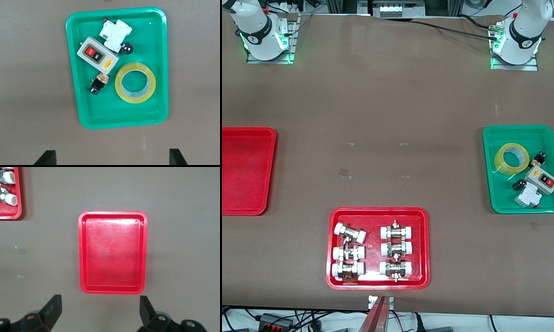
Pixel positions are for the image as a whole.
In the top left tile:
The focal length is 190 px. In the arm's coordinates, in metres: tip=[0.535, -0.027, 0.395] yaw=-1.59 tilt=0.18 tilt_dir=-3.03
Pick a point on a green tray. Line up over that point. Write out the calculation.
Green tray: pixel (114, 112)
Spot straight below the gripper: (118, 65)
Error right in the image ≈ -0.016 m
Error up in the image ≈ -0.147 m
Image right, in the arm's axes = (cos(yaw), sin(yaw)) = (cos(-1.59), sin(-1.59)) = (-0.019, -1.000)
Image up, in the arm's axes = (-sin(yaw), cos(yaw)) = (1.000, -0.019)
Move = error right × image right + error up × image up = -0.016 × (-0.019, -1.000) + (-0.147) × (1.000, -0.019) = (-0.147, 0.019) m
New position = tip + move = (0.535, -0.027) + (-0.147, 0.019) = (0.388, -0.008) m
Length of the move = √((-0.147)² + 0.019²) = 0.148 m
Lined up before moving (within 0.02 m)? 0.148 ≥ 0.02, so no
